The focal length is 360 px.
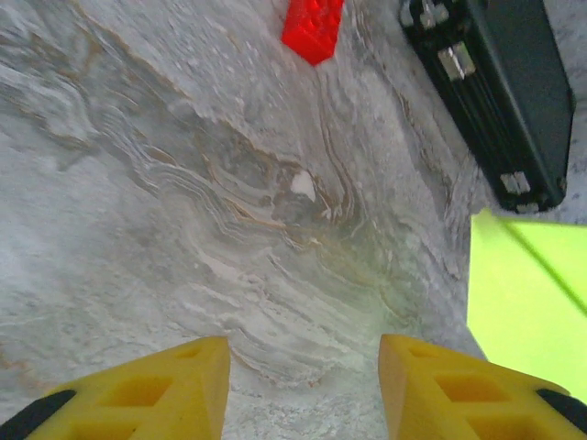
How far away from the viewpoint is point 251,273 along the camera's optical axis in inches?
8.09

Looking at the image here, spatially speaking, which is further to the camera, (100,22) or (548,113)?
(548,113)

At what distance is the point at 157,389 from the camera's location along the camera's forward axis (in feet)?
0.237

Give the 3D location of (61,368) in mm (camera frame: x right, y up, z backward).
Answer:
(-95, -59, -143)

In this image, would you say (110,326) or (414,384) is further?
(110,326)

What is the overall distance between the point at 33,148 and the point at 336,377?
214 millimetres

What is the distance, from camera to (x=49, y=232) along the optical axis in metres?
0.143

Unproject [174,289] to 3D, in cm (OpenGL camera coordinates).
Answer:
(-6.0, -3.4, -17.6)

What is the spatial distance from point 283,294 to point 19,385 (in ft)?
0.425

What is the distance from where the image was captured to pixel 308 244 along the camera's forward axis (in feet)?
0.773

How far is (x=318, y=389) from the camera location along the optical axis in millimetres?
232

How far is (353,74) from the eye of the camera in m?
0.280

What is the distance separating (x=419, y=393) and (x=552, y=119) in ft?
1.571

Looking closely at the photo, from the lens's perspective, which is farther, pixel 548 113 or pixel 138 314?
pixel 548 113

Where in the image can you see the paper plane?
[524,292]

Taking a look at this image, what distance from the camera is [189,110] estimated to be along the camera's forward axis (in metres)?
0.187

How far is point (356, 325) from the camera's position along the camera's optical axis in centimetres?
26.1

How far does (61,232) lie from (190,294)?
64 mm
